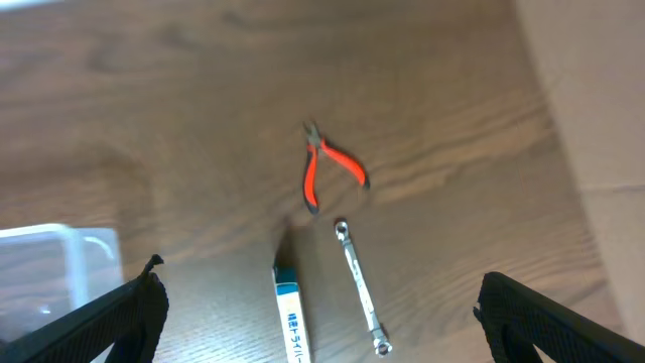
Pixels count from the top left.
1. Estimate depth: the surface at (309, 276).
1. 226 millimetres
2. 687 millimetres
3. 394 millimetres
4. 129 millimetres
3
2. How far are the surface at (309, 276) and the surface at (254, 113) from each other?
1. 413 millimetres
2. 210 millimetres
3. 107 millimetres
2
3. Tell me the distance from the viewpoint to the surface at (285, 50).
1. 414 millimetres
2. 202 millimetres
3. 846 millimetres
4. 1731 millimetres
1
4. the depth at the surface at (102, 114)?
1. 177 millimetres
2. 388 millimetres
2
5. how about the surface at (317, 98), is it farther than 960 millimetres from the camera
1. Yes
2. No
2
6. Guess how far the surface at (50, 103) is from the lens.
1. 562 millimetres
2. 383 millimetres
2
